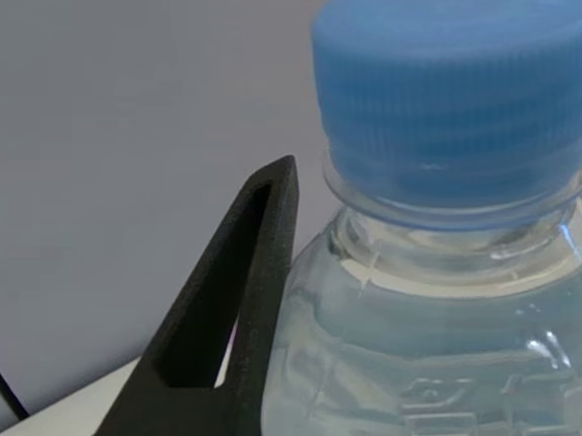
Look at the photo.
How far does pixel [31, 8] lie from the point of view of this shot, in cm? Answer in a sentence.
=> Measured from the camera, pixel [31, 8] is 22.1 cm away.
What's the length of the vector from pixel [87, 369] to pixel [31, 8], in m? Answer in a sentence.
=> The vector from pixel [87, 369] to pixel [31, 8] has a length of 0.148 m.
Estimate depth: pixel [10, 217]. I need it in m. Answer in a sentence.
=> From the viewpoint of this photo, pixel [10, 217] is 0.248 m away.
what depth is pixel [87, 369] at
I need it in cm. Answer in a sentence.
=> The range from the camera to pixel [87, 369] is 29.3 cm.
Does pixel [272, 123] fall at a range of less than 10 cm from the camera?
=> no
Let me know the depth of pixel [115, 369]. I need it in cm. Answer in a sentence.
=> Seen from the camera, pixel [115, 369] lies at a depth of 30.1 cm.
